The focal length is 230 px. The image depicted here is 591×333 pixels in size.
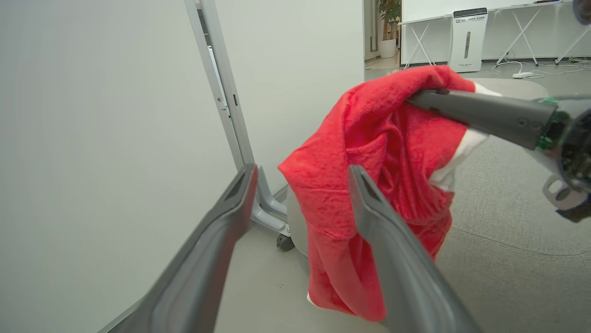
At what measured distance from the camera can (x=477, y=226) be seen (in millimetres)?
324

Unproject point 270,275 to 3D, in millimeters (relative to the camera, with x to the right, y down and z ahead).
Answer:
(-76, 345, 674)

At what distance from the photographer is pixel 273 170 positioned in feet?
2.920

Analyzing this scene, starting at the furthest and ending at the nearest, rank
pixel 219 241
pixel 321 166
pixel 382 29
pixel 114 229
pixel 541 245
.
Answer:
pixel 382 29 > pixel 114 229 > pixel 541 245 > pixel 321 166 > pixel 219 241

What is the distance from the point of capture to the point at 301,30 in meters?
0.878

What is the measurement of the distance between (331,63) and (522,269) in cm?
100.5

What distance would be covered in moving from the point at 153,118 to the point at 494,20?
149.99 inches

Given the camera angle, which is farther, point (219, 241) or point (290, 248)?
point (290, 248)

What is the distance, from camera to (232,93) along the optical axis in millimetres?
699

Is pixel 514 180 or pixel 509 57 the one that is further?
pixel 509 57

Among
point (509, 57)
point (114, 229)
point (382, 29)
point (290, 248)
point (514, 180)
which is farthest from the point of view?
point (382, 29)

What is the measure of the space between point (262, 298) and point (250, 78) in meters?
0.658

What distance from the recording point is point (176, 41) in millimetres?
550

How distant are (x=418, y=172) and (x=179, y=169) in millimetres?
614

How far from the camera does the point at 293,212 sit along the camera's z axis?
0.547 meters

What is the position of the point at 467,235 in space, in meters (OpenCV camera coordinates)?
(0.252, 0.110, 0.325)

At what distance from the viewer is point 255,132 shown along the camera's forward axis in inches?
31.11

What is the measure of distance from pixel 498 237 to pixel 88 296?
31.62 inches

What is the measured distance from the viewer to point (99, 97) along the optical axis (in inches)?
17.80

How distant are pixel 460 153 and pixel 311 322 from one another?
58.1 cm

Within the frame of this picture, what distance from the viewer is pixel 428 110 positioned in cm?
14.3

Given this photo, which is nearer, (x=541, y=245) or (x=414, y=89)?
(x=414, y=89)

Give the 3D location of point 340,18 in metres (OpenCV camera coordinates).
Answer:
(0.216, -0.677, 1.068)
